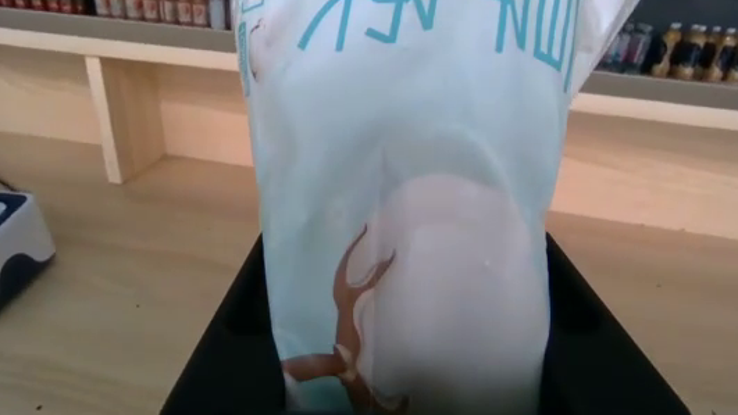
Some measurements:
In the real scene, the surface at (221, 181) and the surface at (102, 213) are separated by 0.128 m, point to point.
The surface at (175, 217) has a depth from the camera of 0.456 m.
Comparing how far the surface at (245, 243) and the surface at (734, 54) are from the camera, the farther is the surface at (734, 54).
